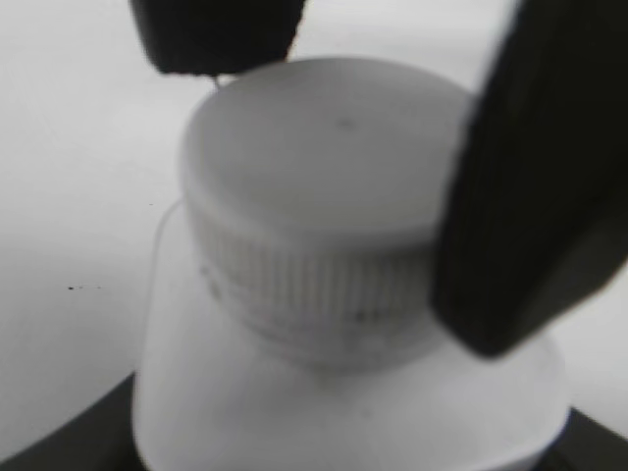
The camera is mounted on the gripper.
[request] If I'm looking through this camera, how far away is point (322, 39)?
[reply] Roughly 31.0 centimetres from the viewpoint.
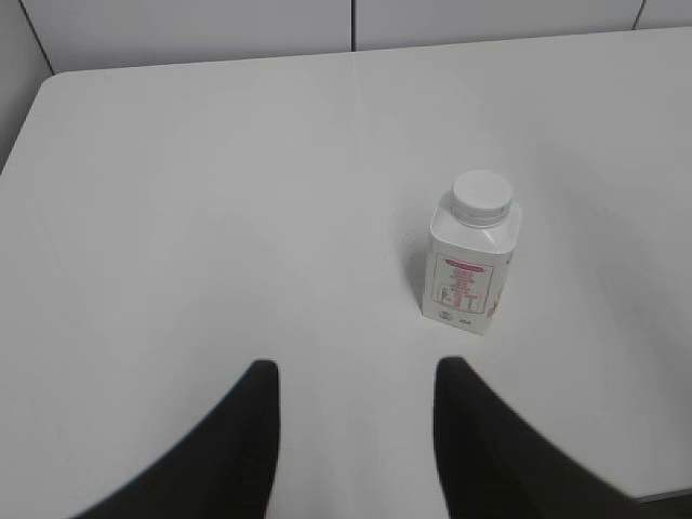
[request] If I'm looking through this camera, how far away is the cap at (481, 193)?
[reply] Roughly 34.1 centimetres from the viewpoint.
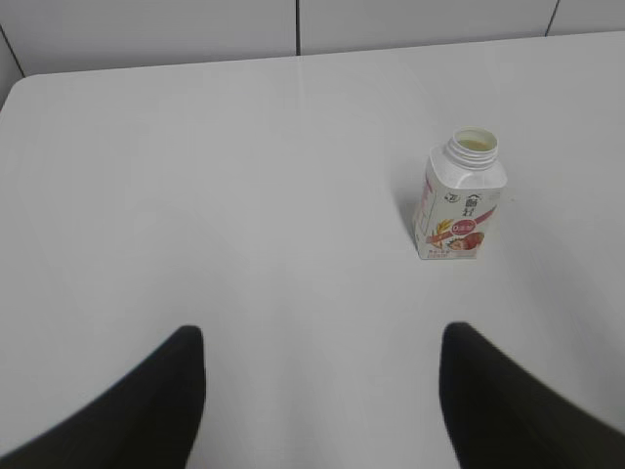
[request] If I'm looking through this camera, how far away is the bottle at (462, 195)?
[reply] Roughly 36.7 centimetres from the viewpoint.
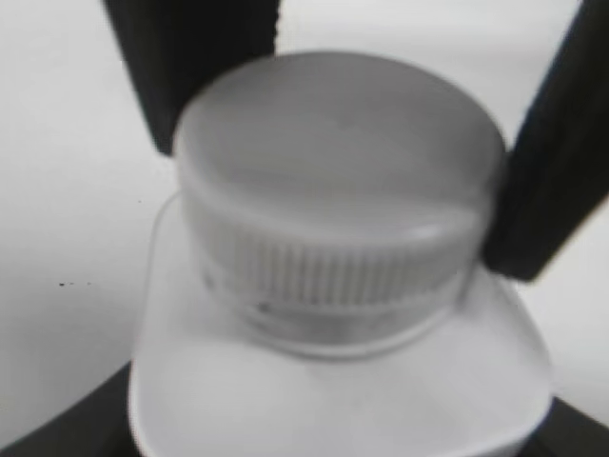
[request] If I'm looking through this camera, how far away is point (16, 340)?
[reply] Roughly 13.9 centimetres from the viewpoint.
